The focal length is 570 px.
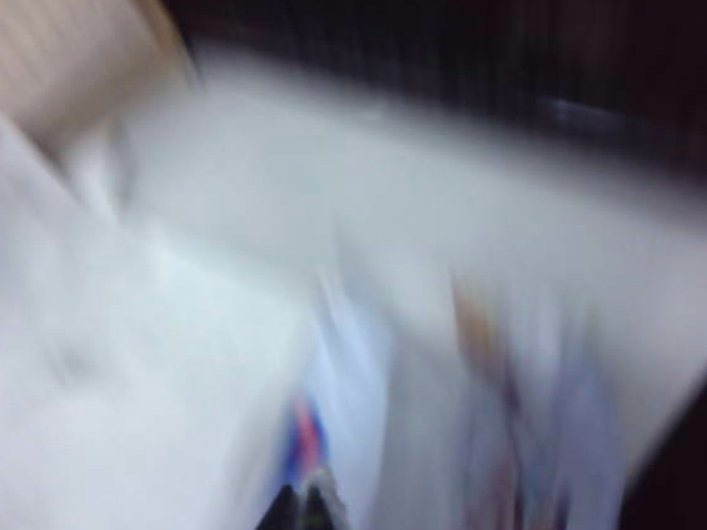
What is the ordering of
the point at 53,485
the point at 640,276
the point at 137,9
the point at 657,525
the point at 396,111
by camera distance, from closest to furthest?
1. the point at 657,525
2. the point at 640,276
3. the point at 53,485
4. the point at 396,111
5. the point at 137,9

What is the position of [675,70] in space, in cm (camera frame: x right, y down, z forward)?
(12.2, -7.4, 21.9)

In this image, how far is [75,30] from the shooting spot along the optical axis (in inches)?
13.97

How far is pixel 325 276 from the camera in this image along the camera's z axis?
28.2cm

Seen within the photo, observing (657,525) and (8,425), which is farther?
(8,425)

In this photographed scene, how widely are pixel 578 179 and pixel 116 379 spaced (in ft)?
0.81

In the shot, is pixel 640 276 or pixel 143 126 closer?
pixel 640 276

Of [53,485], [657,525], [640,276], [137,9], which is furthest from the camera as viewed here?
[137,9]

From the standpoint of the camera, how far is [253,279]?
0.969ft

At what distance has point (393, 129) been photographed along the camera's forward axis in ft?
1.03

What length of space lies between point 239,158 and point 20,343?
16.2cm

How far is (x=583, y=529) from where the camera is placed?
7.57 inches

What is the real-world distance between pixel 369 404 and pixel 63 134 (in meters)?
0.29

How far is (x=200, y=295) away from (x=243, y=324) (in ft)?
0.11

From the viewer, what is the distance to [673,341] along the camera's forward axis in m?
0.22

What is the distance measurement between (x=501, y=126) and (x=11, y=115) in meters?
0.30

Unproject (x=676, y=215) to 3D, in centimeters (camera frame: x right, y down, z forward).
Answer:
(13.6, -2.1, 24.2)

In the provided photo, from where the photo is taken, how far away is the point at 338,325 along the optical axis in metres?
0.26

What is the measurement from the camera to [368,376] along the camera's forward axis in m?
0.24

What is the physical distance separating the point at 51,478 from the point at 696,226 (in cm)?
31.1

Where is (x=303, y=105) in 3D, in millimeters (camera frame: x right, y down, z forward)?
(-30, -97, 347)

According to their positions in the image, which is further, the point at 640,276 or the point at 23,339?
the point at 23,339

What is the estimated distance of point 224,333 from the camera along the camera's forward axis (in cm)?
28.4
